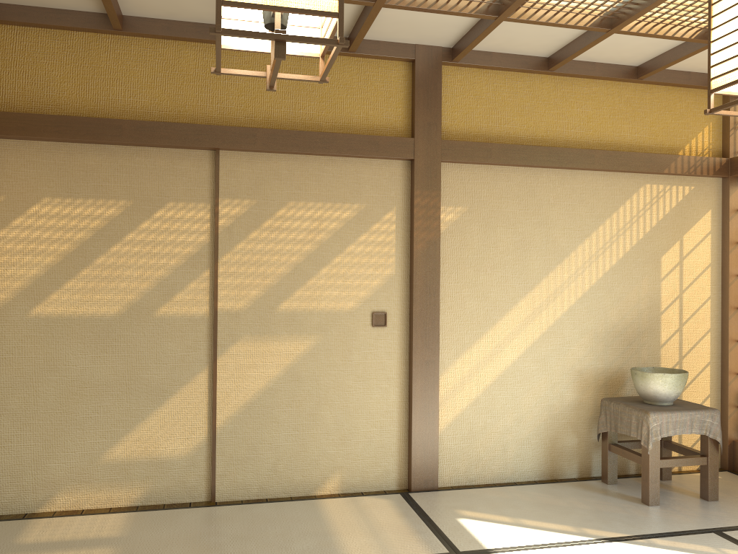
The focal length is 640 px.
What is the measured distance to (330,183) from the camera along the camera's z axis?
13.9ft

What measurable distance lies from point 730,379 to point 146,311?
4.25 m

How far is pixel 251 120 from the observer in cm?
411

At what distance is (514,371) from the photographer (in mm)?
4520

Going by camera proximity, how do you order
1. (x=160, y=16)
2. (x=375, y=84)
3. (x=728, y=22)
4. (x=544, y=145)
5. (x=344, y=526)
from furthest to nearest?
(x=544, y=145) → (x=375, y=84) → (x=160, y=16) → (x=344, y=526) → (x=728, y=22)

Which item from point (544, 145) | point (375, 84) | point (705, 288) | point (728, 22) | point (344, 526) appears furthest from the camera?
point (705, 288)

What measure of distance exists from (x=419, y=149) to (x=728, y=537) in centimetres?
292

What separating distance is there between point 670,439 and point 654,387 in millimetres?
641

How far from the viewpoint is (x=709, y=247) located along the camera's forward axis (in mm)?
4895

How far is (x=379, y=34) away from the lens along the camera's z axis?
414 centimetres

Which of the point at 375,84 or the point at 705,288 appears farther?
the point at 705,288

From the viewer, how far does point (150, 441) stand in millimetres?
3983

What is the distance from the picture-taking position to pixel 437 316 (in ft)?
14.1

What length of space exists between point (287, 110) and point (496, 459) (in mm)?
2778

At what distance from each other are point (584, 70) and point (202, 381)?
3.41 meters

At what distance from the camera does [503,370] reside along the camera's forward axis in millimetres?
4500

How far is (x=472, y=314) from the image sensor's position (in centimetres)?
445

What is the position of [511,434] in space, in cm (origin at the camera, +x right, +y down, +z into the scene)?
(100, 111, 451)

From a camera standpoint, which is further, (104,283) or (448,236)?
(448,236)

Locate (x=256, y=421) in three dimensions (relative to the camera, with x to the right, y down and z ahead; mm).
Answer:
(-720, 929, 4108)

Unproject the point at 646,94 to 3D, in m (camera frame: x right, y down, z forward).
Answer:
(2.08, -1.36, 4.78)

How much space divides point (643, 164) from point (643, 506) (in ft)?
7.82
